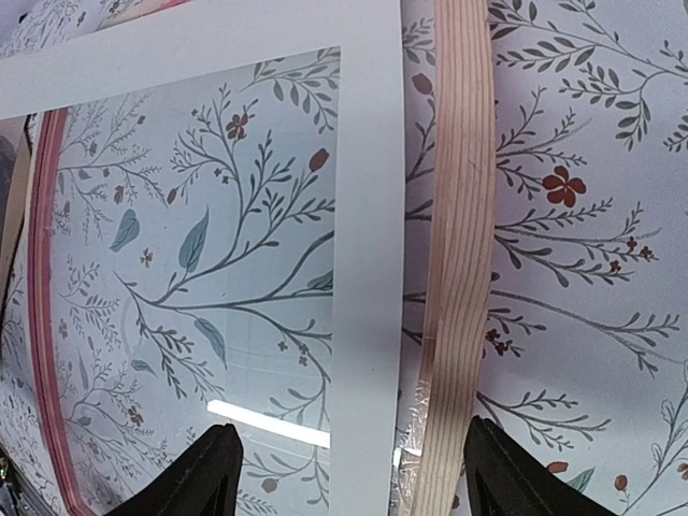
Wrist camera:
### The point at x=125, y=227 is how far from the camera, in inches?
7.4in

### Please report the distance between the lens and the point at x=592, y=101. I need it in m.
0.103m

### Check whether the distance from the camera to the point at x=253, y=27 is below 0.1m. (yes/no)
No

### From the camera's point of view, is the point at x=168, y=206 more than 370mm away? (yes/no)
No

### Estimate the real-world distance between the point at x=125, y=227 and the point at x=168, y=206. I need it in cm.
4.1cm

